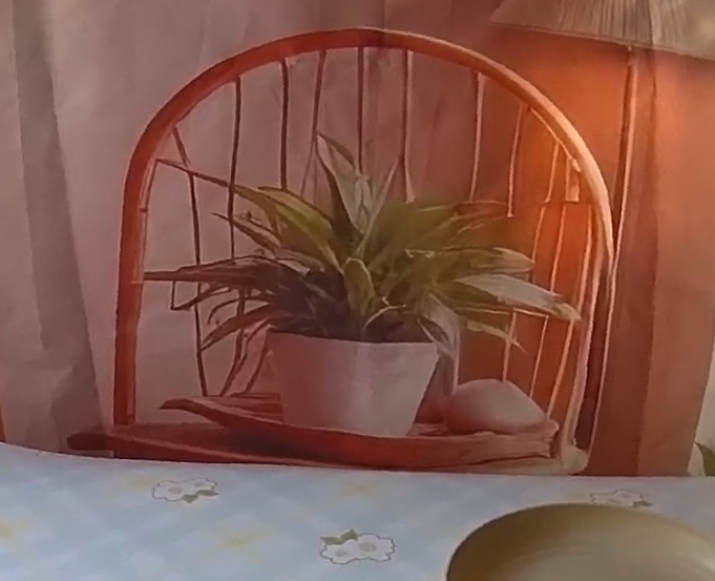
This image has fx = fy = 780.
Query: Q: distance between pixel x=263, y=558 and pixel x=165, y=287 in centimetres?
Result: 24.9 centimeters
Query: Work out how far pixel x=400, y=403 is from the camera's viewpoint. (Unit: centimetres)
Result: 61.7 centimeters
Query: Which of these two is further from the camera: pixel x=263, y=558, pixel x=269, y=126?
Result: pixel x=269, y=126
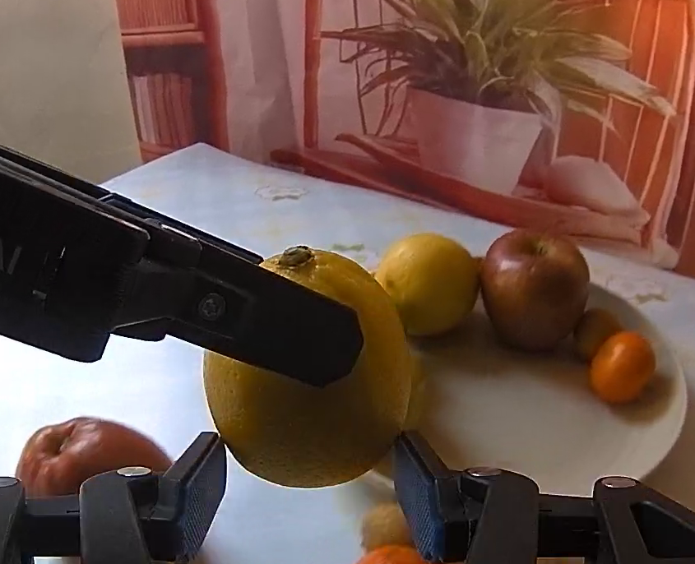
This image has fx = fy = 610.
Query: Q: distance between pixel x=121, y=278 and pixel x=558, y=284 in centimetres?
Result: 25.8 centimeters
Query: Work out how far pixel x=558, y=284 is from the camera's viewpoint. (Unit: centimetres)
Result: 30.9 centimeters
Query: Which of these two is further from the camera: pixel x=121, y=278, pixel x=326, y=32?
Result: pixel x=326, y=32
